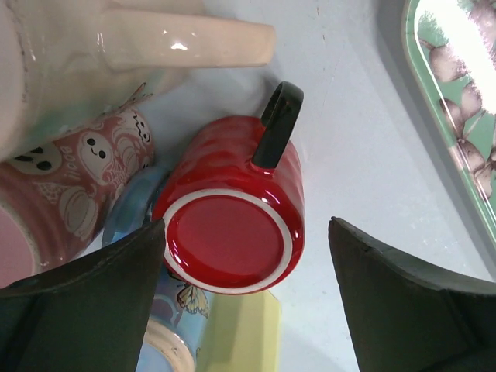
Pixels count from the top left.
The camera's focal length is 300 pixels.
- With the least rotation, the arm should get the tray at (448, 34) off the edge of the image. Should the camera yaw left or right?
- left
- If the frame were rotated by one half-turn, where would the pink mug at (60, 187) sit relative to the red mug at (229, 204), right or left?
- right
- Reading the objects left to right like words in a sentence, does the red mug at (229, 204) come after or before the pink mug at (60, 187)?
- after
